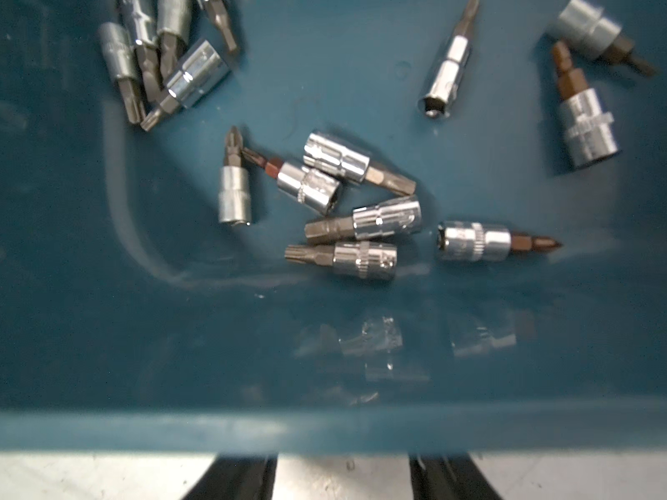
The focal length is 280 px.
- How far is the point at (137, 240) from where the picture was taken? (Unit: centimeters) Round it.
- Estimated at 10 centimeters.
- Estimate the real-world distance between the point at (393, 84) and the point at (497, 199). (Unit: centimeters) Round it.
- 5 centimeters
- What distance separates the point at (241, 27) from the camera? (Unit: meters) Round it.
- 0.11 meters.
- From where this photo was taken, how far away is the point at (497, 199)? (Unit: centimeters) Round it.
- Roughly 9 centimeters from the viewpoint.
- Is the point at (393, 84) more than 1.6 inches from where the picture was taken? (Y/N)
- Y
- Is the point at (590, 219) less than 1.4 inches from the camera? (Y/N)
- N
